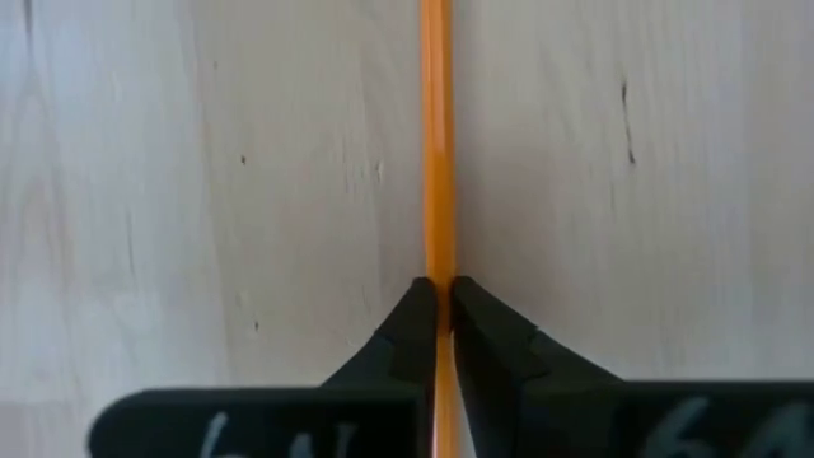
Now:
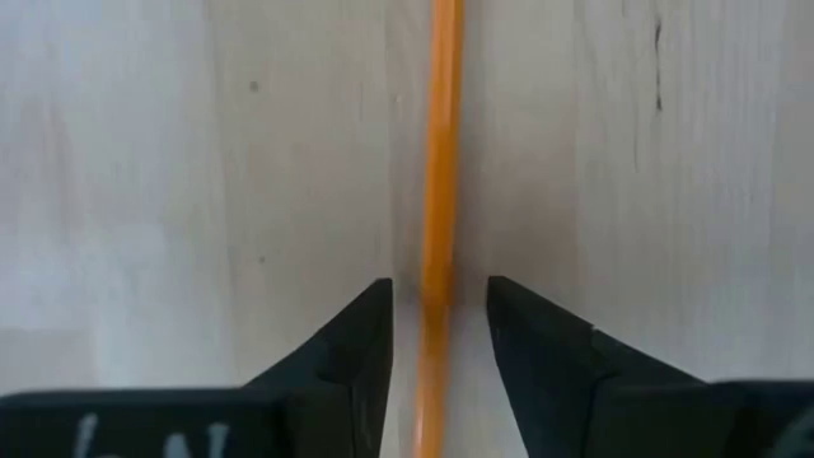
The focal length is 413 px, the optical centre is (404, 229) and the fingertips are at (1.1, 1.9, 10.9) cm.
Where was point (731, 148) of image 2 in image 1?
[707, 196]
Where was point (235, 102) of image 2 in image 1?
[226, 175]
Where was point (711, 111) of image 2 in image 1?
[684, 162]
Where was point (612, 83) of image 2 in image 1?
[584, 139]
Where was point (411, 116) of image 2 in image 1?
[393, 187]
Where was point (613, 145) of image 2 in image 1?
[590, 198]
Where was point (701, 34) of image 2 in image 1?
[666, 92]
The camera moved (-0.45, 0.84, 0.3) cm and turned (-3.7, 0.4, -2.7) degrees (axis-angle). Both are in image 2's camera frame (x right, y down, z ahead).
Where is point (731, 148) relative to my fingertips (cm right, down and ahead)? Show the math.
In image 1: (707, 196)
Lens distortion: small
With the camera's turn undone = (707, 196) rotated by (3.7, -0.4, 2.7) degrees = (706, 184)
Disparity in y = 184 − 148 = 36 px
Pixels from centre = 184 − 229 = -45 px
Depth = (focal length × move down − pixels from centre × move ahead) ÷ disparity = (413 × 0.84 − (-45) × 0.3) ÷ 36 = (346.92 − (-13.5)) ÷ 36 = 360.42 ÷ 36 = 10.0 cm
Right of the camera ≈ 8.1 cm
Down from the camera ≈ -2.0 cm
Offset = (right, down, depth) − fingertips = (8.1, -2.0, 10.0) − (1.1, 1.9, 10.9) = (7.0, -3.9, -0.9) cm
If I closed now, would that point be between the fingertips? no
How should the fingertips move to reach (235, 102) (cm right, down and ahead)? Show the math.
In image 1: (226, 175)
Lens distortion: small
With the camera's turn undone = (226, 175) rotated by (3.7, -0.4, 2.7) degrees = (224, 139)
Disparity in y = 139 − 102 = 37 px
Pixels from centre = 139 − 229 = -90 px
Depth = (focal length × move down − pixels from centre × move ahead) ÷ disparity = (413 × 0.84 − (-90) × 0.3) ÷ 37 = (346.92 − (-27)) ÷ 37 = 373.92 ÷ 37 = 10.1 cm
Right of the camera = (x − centre x) × depth ÷ focal length = (235 − 404) × 10.1 ÷ 413 = -4.1 cm
Down from the camera = (y − centre y) × depth ÷ focal length = (102 − 229) × 10.1 ÷ 413 = -3.1 cm
Offset = (right, down, depth) − fingertips = (-4.1, -3.1, 10.1) − (1.1, 1.9, 10.9) = (-5.2, -5.0, -0.8) cm
If I closed now, would that point be between the fingertips? no
